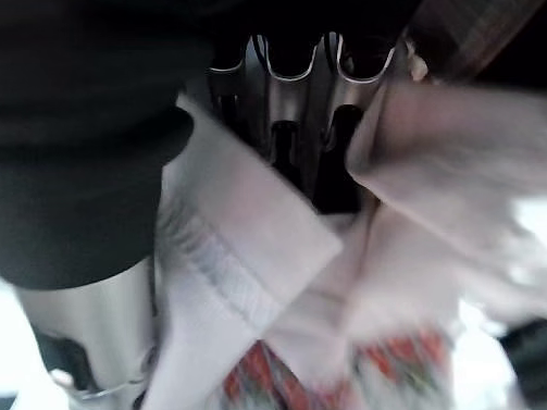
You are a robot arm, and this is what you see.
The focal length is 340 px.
Looking at this photo, what's the depth of the surface at (64, 160)? Answer: roughly 52 mm
What depth does the camera see the surface at (65, 36) at? Answer: roughly 43 mm
camera to the surface at (77, 179) distance pls Answer: roughly 53 mm
Tell me how far into the scene the surface at (231, 310) sits, measured from the camera. Answer: roughly 72 mm
Say how far the surface at (64, 160) is from the surface at (77, 179). Answer: roughly 4 mm
distance from camera to the surface at (179, 149)? Answer: roughly 65 mm
What's the z-distance of the surface at (9, 221) from the camera? Answer: roughly 56 mm
Checking: how far is the surface at (23, 234) from my camera right now? Answer: roughly 58 mm
